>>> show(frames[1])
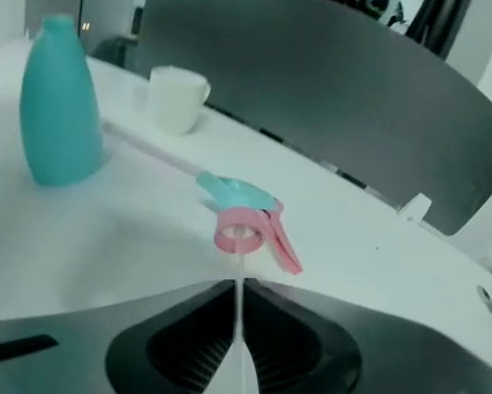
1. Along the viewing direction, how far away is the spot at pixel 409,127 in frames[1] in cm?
25.4
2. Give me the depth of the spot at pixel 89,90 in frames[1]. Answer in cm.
13.6
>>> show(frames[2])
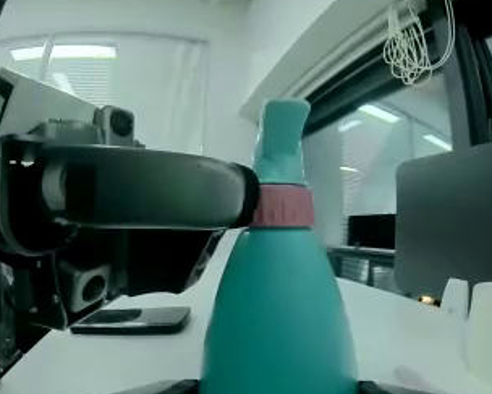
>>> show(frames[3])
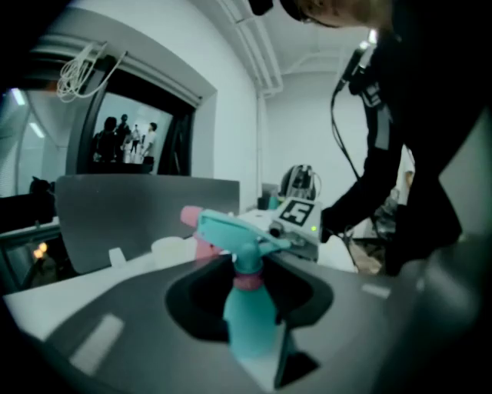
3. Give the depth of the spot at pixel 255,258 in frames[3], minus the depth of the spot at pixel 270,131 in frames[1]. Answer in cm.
-26.8
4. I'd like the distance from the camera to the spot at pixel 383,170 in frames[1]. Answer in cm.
30.8
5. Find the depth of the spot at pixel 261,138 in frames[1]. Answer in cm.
36.3
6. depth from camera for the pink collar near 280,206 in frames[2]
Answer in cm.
8.3
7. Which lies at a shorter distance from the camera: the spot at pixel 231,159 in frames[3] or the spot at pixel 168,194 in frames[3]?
spot at pixel 168,194 in frames[3]
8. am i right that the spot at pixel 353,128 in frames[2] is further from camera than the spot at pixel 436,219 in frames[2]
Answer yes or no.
yes
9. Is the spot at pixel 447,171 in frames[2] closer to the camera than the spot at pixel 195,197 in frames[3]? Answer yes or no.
yes
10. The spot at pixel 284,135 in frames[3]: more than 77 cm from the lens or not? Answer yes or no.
yes
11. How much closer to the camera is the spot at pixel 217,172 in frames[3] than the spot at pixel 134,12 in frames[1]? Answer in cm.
31.3
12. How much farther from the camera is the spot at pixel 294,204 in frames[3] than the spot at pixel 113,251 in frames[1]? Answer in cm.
6.9
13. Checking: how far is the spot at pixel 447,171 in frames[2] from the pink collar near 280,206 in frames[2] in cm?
36.9
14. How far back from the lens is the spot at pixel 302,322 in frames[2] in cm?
6.6
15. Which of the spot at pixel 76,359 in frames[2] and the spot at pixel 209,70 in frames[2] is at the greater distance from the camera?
spot at pixel 209,70 in frames[2]
